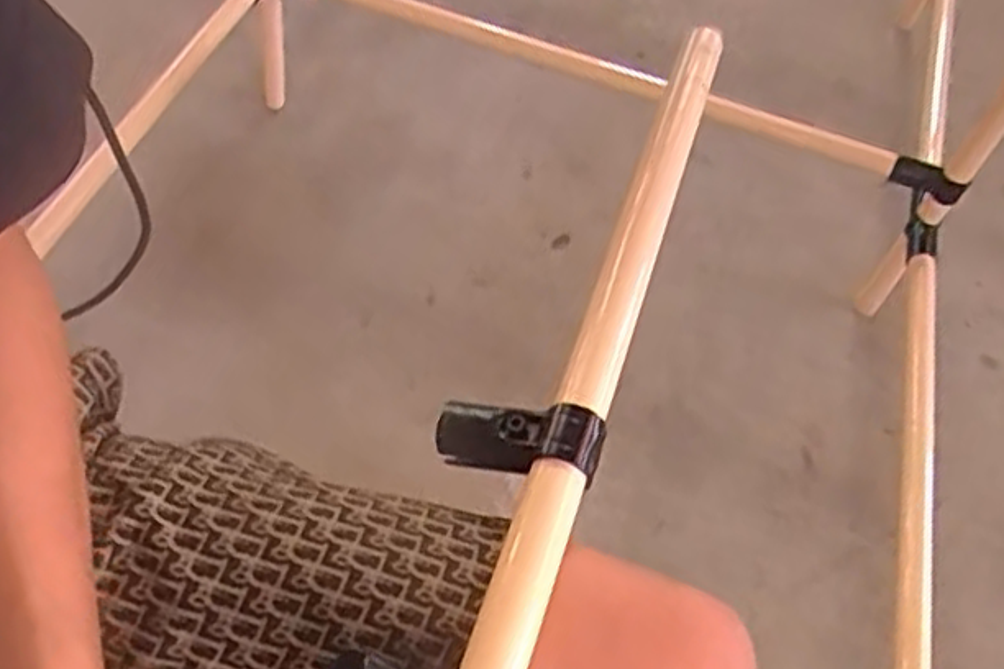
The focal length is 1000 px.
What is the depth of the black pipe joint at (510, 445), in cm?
51.0
